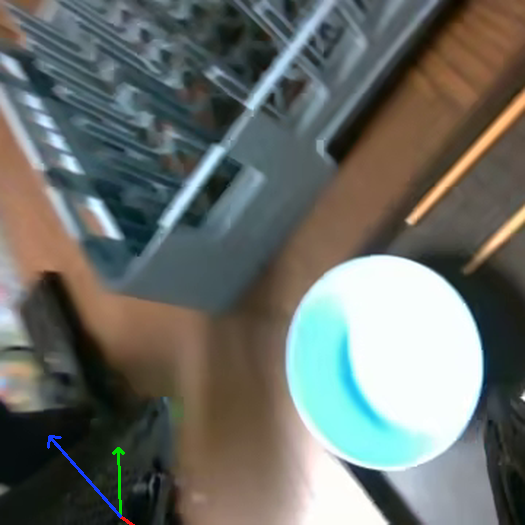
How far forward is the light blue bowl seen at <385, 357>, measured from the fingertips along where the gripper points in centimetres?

18.6

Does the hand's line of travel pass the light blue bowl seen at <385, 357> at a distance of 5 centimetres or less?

no

